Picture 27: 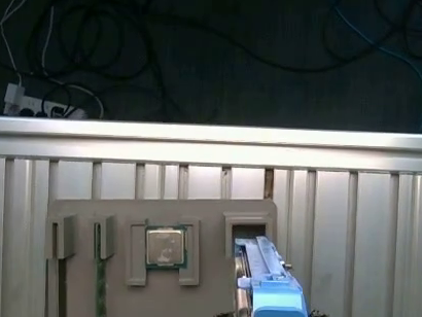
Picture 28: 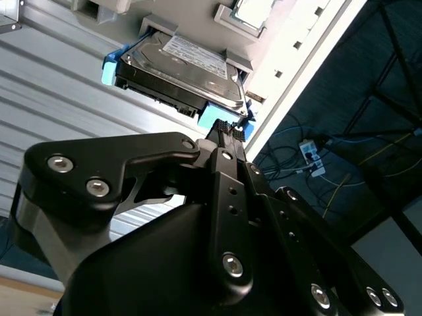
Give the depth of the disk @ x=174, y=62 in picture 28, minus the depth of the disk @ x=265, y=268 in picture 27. 3.0cm
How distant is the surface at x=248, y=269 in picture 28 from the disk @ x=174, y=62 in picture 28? 17.8cm
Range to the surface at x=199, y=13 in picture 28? 28.7cm
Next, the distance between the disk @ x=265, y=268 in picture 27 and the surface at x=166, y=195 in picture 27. 21.3cm
